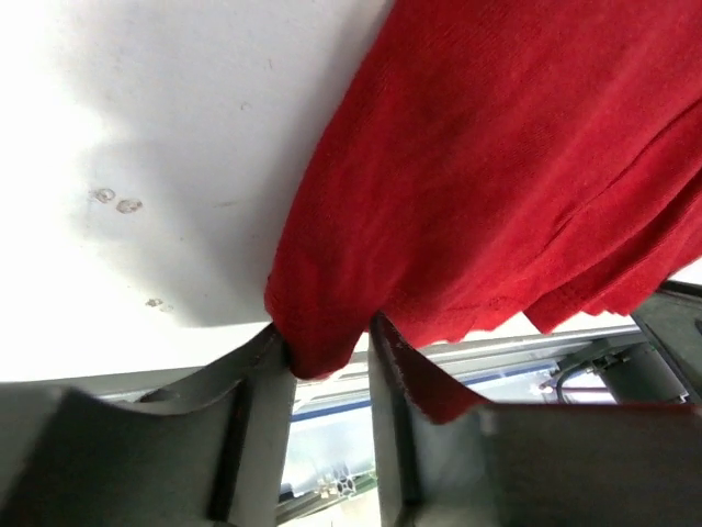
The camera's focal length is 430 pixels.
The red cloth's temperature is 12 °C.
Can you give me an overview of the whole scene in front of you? Red fabric hangs down from the upper right, with its lower corner between the two dark gripper fingers. Behind it is a white surface with a few small marks and a soft shadow. Beyond the surface's edge are metal framing, some dark equipment and a bright area.
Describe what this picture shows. A dark two-fingered gripper is at the edge of a piece of red cloth, above a white surface.
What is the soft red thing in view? It is a piece of red fabric, possibly a garment.
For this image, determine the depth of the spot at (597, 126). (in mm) 108 millimeters
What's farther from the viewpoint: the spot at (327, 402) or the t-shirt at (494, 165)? the spot at (327, 402)
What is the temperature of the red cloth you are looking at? The red cloth's temperature is 12 °C.
